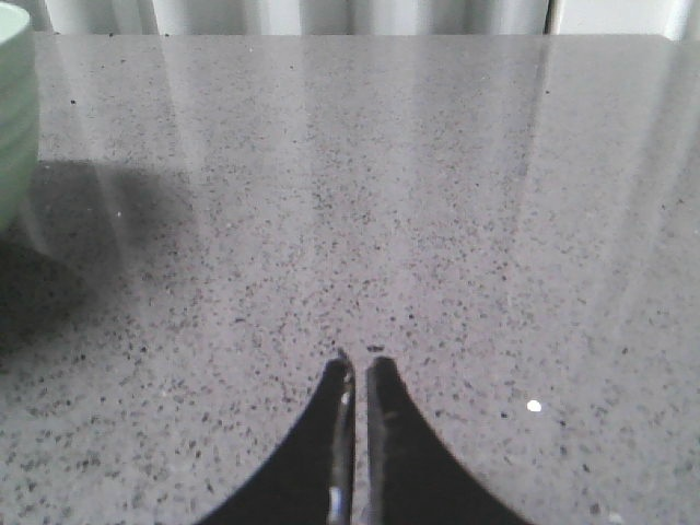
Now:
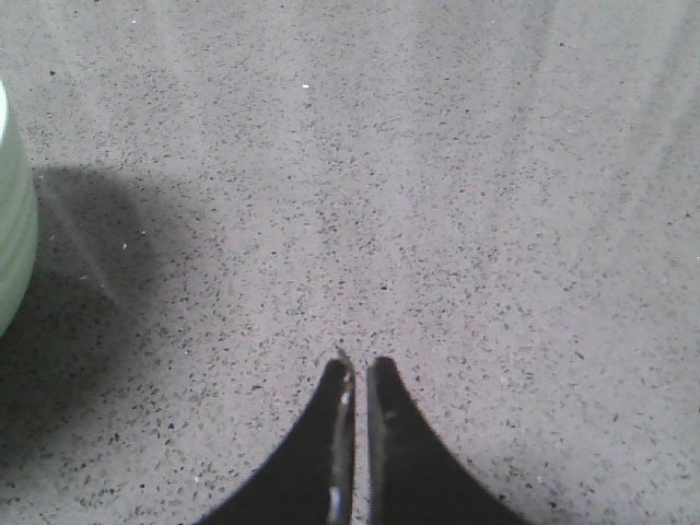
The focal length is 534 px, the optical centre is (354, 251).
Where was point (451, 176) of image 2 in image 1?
[446, 172]
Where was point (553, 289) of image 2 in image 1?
[551, 251]
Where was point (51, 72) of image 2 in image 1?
[72, 101]
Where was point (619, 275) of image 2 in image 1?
[617, 242]
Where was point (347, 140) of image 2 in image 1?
[345, 148]
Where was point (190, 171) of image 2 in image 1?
[193, 165]
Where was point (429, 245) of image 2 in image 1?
[424, 219]
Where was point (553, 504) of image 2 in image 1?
[562, 421]
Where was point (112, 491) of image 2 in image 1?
[69, 402]
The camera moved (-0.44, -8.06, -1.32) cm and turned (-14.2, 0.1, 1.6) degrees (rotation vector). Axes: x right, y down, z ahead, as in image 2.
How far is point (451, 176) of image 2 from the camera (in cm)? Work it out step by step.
In image 1: (446, 172)
Lens distortion: small
Without the rotation = (446, 172) rotated by (14.2, -0.1, -1.6) degrees = (447, 26)
Shift in y = 26 − 176 = -150 px
Pixels from centre = 26 − 251 = -225 px
Depth = (focal length × move down − pixels from centre × move ahead) ÷ shift = (534 × (-8.06) − (-225) × (-1.32)) ÷ (-150) = (-4304.04 − 297) ÷ (-150) = -4601.04 ÷ (-150) = 30.7 cm
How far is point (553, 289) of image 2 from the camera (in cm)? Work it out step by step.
In image 1: (551, 251)
Lens distortion: small
Without the rotation = (551, 251) rotated by (14.2, -0.1, -1.6) degrees = (554, 110)
Shift in y = 110 − 289 = -179 px
Pixels from centre = 110 − 251 = -141 px
Depth = (focal length × move down − pixels from centre × move ahead) ÷ shift = (534 × (-8.06) − (-141) × (-1.32)) ÷ (-179) = (-4304.04 − 186.12) ÷ (-179) = -4490.16 ÷ (-179) = 25.1 cm
